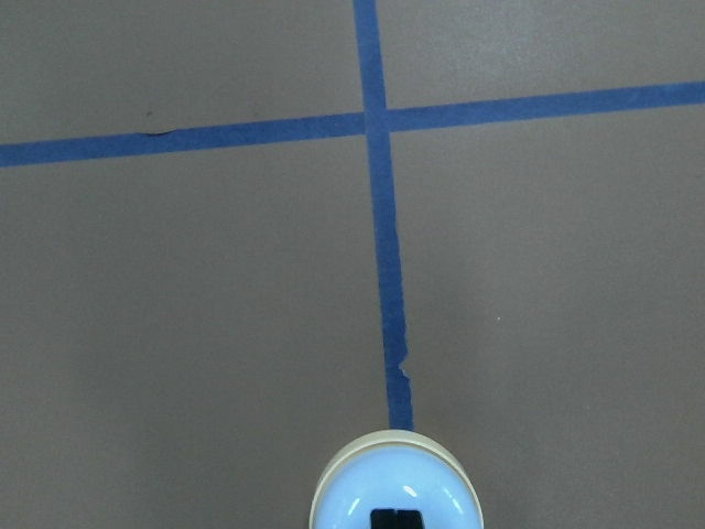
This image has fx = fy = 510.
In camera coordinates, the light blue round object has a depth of 18 centimetres.
